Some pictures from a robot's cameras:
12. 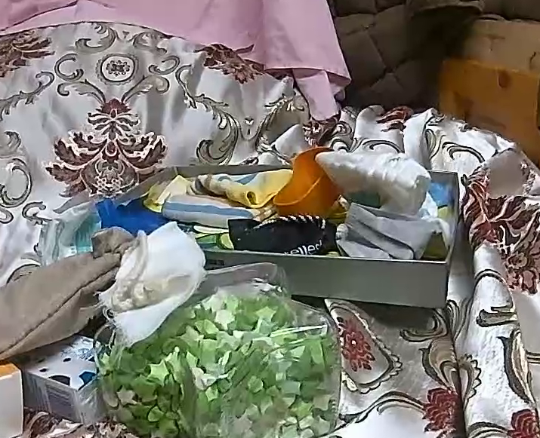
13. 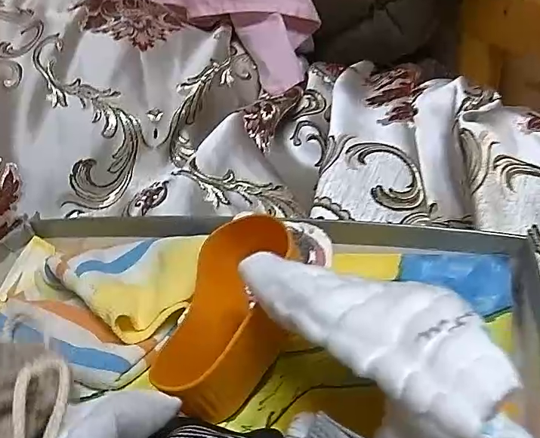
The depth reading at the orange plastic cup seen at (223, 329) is 25 cm.
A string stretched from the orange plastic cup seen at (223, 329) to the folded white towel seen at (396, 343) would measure 10 cm.
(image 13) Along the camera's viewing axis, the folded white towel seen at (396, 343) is 17 cm out.
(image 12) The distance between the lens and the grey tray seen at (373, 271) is 40 cm.
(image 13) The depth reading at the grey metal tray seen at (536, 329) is 24 cm.
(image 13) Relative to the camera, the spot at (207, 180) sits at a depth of 43 cm.
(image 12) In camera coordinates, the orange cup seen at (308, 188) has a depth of 55 cm.
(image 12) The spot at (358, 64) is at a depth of 91 cm.
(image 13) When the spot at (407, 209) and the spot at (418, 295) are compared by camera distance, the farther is the spot at (407, 209).
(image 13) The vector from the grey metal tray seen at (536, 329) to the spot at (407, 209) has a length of 14 cm.
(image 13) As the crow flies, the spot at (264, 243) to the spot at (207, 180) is 17 cm.
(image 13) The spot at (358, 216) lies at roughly 36 cm from the camera.
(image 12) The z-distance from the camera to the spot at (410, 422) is 29 cm.
